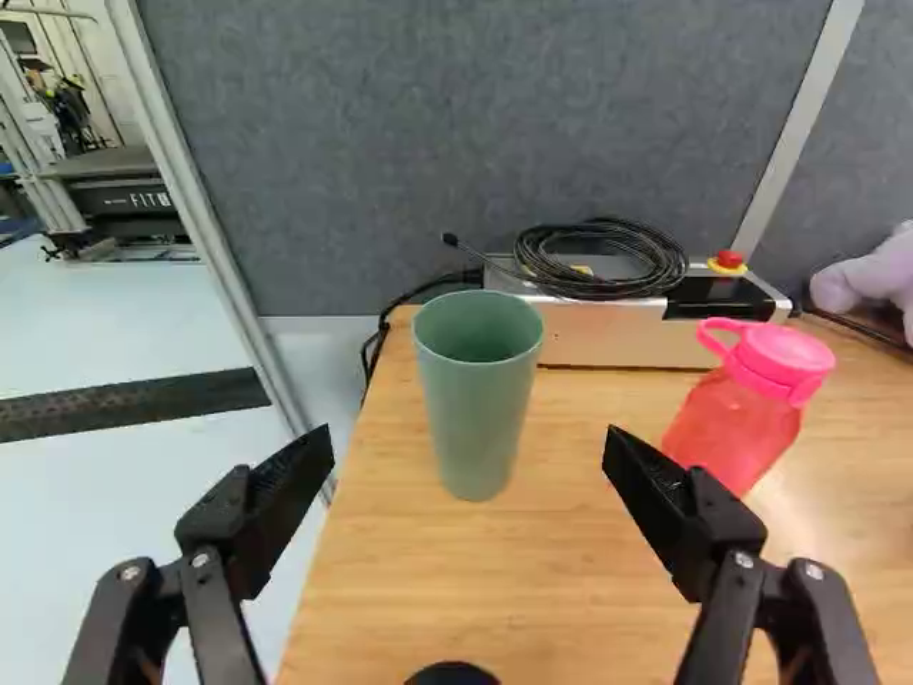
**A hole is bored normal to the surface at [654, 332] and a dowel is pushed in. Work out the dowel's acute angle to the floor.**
Roughly 2°.

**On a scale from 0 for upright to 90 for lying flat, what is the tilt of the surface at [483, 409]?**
Roughly 4°.

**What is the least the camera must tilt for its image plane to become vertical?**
Roughly 36°.

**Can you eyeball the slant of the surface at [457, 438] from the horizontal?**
Roughly 86°.

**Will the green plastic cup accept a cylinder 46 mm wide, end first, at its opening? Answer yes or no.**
Yes.

